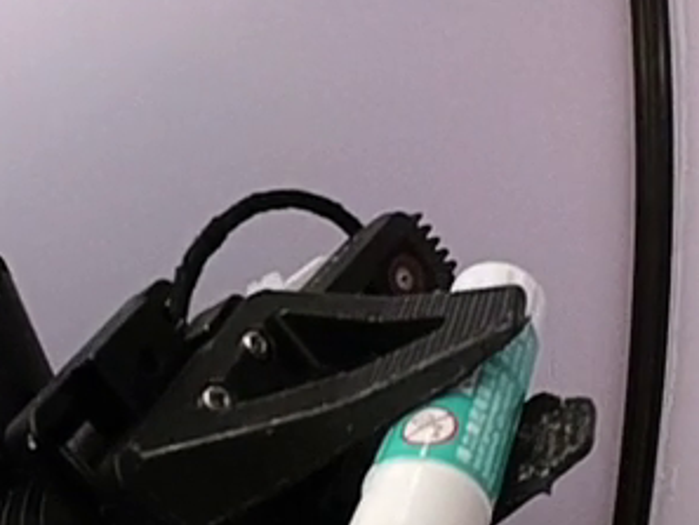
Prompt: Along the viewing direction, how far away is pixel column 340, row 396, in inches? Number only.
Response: 5.7

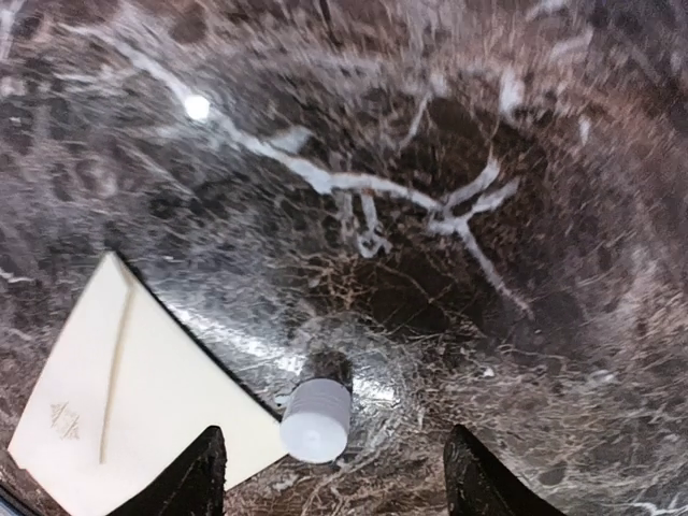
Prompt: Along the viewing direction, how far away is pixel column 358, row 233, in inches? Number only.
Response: 4.7

